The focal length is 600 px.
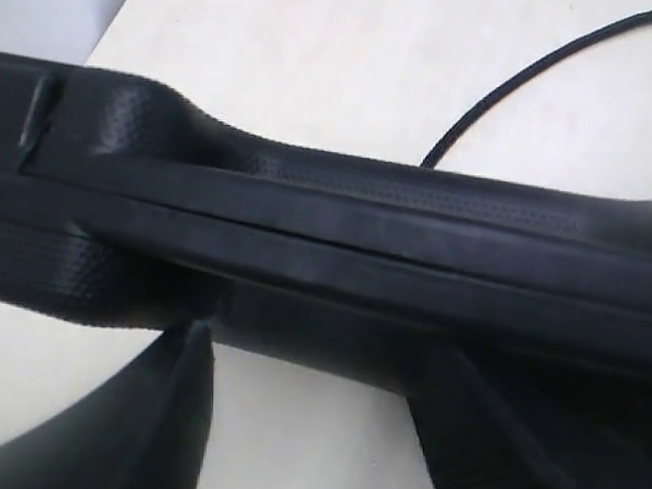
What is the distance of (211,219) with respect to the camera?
0.383 ft

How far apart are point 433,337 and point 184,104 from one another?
76 mm

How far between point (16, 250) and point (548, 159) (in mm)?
281

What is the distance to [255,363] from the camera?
325 millimetres

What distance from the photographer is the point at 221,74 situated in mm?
411

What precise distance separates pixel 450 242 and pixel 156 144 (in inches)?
2.62

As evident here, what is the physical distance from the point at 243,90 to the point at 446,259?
1.061ft

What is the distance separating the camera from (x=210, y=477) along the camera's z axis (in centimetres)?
30.8

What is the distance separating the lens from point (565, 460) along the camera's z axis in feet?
0.230

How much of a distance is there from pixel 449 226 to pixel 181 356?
50 mm

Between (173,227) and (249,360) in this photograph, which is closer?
(173,227)

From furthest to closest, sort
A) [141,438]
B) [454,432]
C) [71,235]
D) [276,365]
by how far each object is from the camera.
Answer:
[276,365] > [71,235] > [454,432] > [141,438]

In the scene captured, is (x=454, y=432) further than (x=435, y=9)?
No

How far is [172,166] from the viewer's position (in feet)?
0.397

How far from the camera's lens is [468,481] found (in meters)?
0.090

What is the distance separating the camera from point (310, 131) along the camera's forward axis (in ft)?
1.226

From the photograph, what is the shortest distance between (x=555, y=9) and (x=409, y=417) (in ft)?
0.837

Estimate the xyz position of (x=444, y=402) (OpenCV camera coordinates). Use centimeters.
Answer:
(2.0, 2.6, 10.2)

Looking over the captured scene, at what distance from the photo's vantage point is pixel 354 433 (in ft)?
0.981

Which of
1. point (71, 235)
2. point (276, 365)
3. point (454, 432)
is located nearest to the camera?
point (454, 432)

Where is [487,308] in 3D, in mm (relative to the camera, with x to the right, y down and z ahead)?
(27, 11, 102)

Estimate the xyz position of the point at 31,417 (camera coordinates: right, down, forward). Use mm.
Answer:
(-166, 97, 345)
